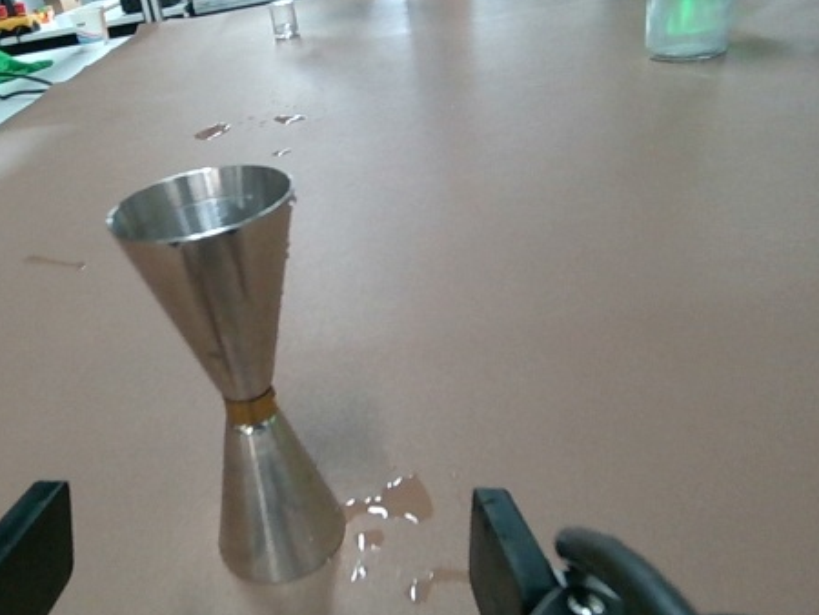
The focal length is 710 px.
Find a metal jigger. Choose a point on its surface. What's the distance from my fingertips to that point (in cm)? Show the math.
Where the fingertips would meet: at (270, 523), depth ~ 16.4 cm
Metal jigger: at (202, 235), depth ~ 15.9 cm
Ahead = object depth - fingertip depth = 15.9 - 16.4 = -0.5 cm
Right of the fingertips ~ -1.5 cm
Down from the fingertips ~ -6.7 cm
Total distance = sqrt(ahead**2 + right**2 + down**2) = sqrt((-0.5)**2 + (-1.5)**2 + (-6.7)**2) = 6.9 cm
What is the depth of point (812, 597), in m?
0.182
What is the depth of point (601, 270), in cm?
34.8
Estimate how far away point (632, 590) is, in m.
0.104
